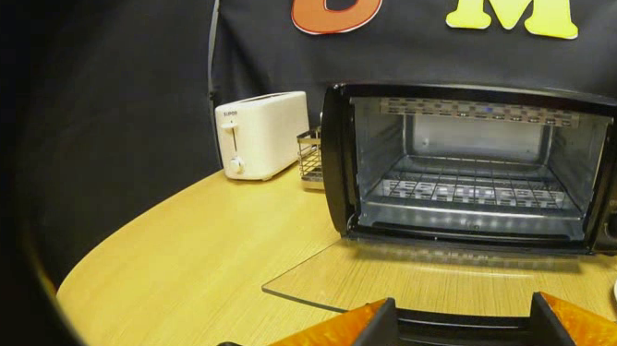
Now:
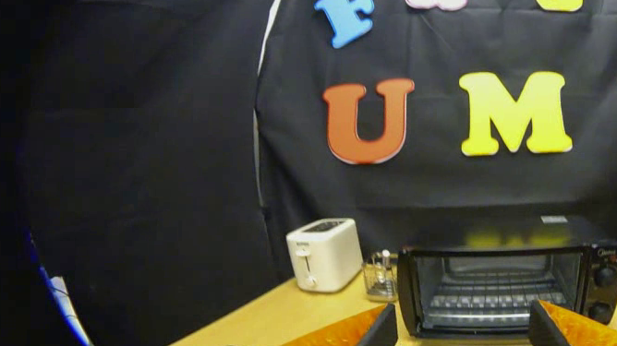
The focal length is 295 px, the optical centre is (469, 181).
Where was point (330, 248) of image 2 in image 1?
[263, 118]
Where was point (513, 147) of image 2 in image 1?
[508, 24]
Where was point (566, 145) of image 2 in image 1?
[571, 33]
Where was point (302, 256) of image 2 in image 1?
[228, 129]
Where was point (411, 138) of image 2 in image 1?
[388, 7]
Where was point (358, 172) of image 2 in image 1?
[320, 43]
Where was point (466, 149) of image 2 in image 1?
[452, 20]
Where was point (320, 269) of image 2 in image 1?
[247, 147]
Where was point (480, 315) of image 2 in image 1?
[446, 210]
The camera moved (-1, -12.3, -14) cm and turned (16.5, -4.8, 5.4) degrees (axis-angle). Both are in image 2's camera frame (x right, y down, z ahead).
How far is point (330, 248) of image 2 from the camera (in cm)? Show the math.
In image 1: (263, 118)
Lens distortion: too large to triangulate
Estimated depth ≈ 56.9 cm
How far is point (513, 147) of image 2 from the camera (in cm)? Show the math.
In image 1: (508, 24)
Lens distortion: too large to triangulate
Estimated depth ≈ 84.8 cm
